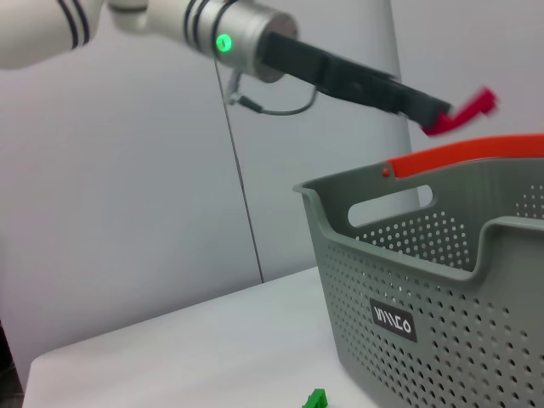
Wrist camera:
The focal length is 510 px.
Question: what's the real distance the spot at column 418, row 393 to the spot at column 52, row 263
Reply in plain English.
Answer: Straight-line distance, the spot at column 418, row 393 to the spot at column 52, row 263: 61.2 cm.

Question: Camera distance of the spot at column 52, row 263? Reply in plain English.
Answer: The camera sees the spot at column 52, row 263 at a depth of 79.4 cm.

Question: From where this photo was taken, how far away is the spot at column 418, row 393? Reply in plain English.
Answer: The spot at column 418, row 393 lies at roughly 37.8 cm from the camera.

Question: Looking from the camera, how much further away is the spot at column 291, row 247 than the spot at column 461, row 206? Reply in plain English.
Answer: The extra depth of the spot at column 291, row 247 over the spot at column 461, row 206 is 31.5 cm.

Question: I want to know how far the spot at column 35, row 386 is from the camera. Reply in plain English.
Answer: The depth at the spot at column 35, row 386 is 66.8 cm.

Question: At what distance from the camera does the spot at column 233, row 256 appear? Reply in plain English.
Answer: The z-distance from the camera to the spot at column 233, row 256 is 88.7 cm.

